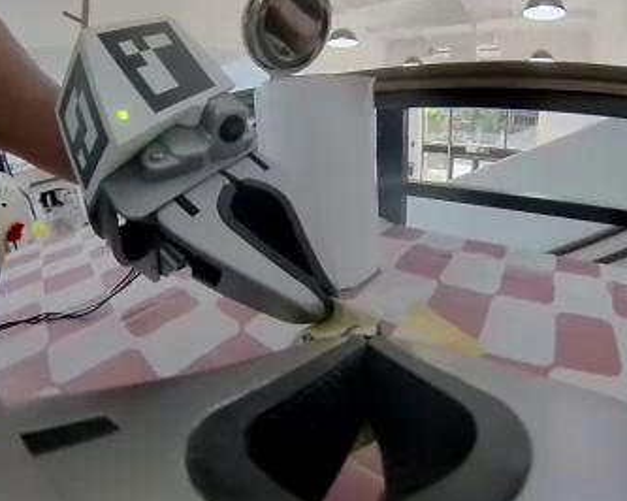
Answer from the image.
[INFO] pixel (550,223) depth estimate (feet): 4.8
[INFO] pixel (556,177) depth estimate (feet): 4.4
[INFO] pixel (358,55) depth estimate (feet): 16.3
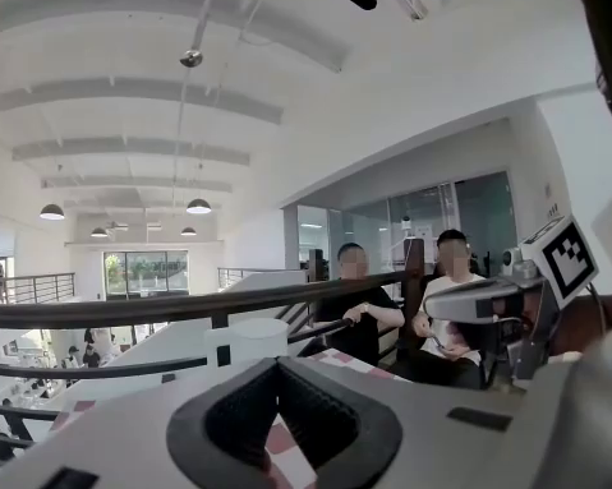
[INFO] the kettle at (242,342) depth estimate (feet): 1.2
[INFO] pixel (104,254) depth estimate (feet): 11.9
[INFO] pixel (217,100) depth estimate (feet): 8.4
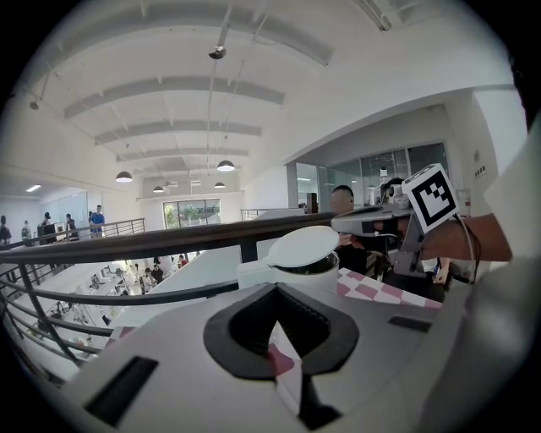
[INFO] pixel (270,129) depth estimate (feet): 11.1
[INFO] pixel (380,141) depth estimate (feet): 7.3
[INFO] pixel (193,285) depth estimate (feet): 5.4
